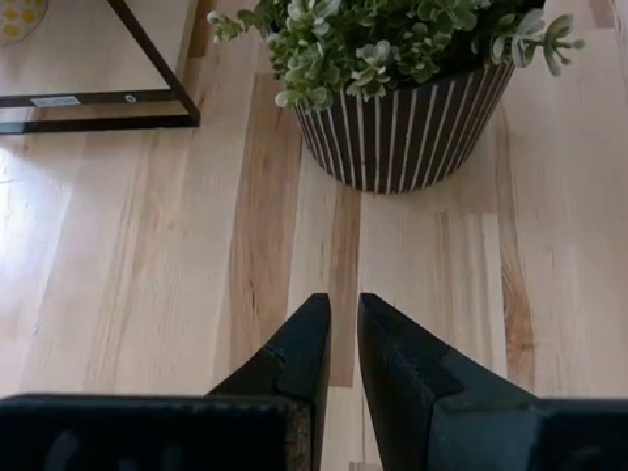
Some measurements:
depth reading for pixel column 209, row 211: 304 mm
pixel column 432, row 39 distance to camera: 150 mm
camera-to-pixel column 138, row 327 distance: 282 mm
